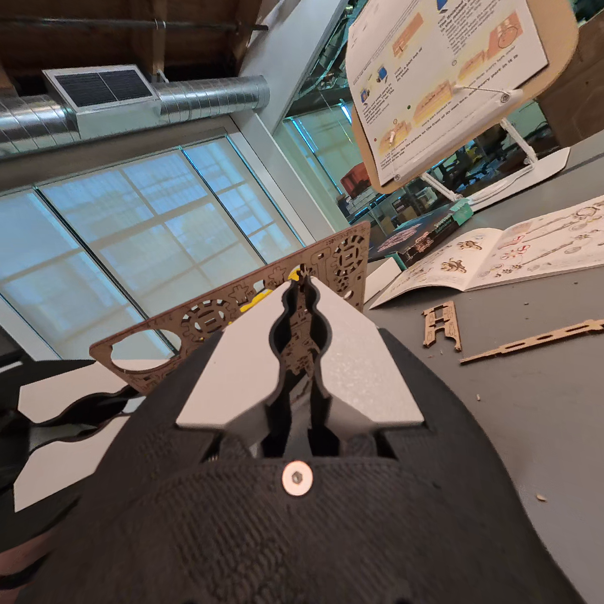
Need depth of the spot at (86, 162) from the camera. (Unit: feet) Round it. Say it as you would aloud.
eight feet

